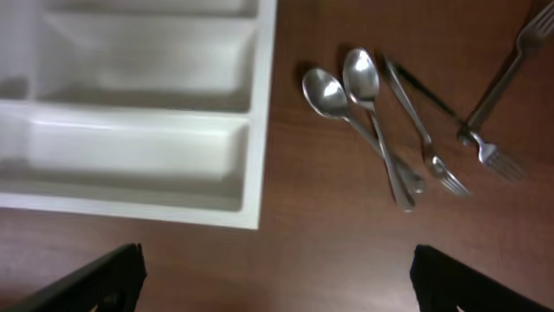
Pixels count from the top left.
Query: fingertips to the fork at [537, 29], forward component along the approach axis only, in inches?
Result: About 11.5 in along the axis.
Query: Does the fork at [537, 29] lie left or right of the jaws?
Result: Hmm, right.
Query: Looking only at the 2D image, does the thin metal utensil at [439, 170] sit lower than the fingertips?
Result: No.
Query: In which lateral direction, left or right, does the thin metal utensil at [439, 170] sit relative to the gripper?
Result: Right, I think.
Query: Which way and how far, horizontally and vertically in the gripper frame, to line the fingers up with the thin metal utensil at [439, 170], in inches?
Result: Shift 7.6 in right and 3.2 in down.
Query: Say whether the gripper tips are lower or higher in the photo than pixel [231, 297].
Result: In the photo, the gripper tips appear higher than pixel [231, 297].
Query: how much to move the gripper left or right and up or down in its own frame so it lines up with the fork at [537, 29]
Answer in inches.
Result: You'd move 12.2 in right and 2.7 in up.
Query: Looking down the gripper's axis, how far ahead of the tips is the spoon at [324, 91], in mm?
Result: 259 mm forward.
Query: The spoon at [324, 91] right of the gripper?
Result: Yes
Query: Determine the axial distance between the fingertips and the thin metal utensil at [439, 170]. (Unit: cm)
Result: The thin metal utensil at [439, 170]: 22.1 cm.
